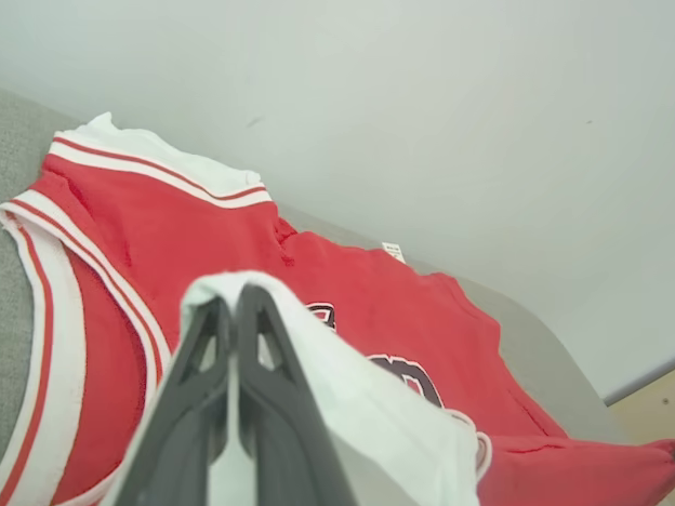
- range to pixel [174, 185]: 31.0 cm
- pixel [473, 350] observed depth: 48.1 cm
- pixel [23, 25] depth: 41.4 cm
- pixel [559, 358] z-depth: 71.6 cm
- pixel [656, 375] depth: 134.2 cm
